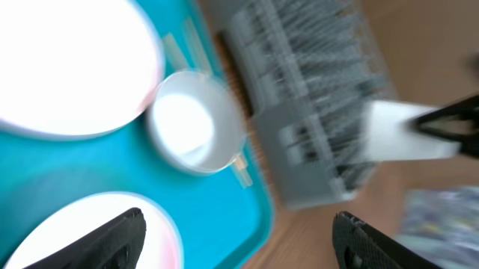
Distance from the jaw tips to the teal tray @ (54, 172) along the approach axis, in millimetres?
103

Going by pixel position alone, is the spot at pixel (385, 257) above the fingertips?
no

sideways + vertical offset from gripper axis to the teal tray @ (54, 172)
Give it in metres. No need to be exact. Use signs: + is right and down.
[-0.16, 0.05]

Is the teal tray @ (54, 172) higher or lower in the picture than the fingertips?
higher

